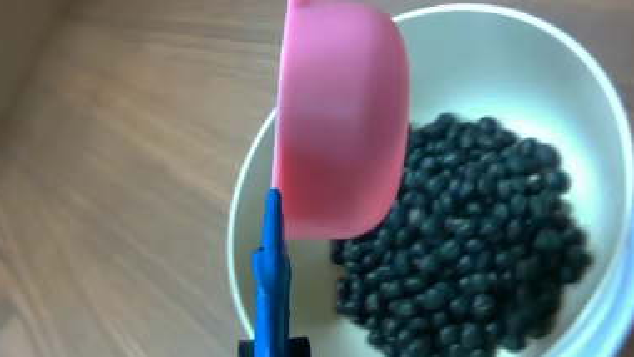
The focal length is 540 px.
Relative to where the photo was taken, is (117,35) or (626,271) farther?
(117,35)

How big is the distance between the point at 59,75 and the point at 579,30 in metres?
0.65

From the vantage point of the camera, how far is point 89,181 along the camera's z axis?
1.877ft

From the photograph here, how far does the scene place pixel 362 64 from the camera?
13.9 centimetres

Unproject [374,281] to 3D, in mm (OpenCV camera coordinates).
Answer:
(27, 49, 259)

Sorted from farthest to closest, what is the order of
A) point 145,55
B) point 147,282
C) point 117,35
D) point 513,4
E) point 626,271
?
point 117,35
point 145,55
point 147,282
point 513,4
point 626,271

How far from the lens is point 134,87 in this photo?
1.919 feet

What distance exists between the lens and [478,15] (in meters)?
0.22

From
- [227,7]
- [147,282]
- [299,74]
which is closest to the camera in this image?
[299,74]

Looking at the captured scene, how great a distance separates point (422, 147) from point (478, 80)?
0.04 meters

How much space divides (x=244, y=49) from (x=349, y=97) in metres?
0.37

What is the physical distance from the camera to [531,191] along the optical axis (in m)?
0.24

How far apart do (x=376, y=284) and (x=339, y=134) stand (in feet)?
0.45

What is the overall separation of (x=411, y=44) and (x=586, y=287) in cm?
12.5

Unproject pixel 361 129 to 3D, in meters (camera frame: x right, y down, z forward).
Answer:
(0.011, -0.012, 0.138)

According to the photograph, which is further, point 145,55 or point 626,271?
point 145,55

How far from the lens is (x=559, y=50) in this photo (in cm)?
19.8

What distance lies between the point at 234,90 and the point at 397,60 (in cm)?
34.3

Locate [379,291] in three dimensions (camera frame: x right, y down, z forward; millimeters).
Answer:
(29, 53, 257)

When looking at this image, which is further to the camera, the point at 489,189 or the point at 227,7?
the point at 227,7

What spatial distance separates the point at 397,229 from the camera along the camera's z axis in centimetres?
25.7

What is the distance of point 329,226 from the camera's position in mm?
147

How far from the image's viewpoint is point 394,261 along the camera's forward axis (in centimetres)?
25.4
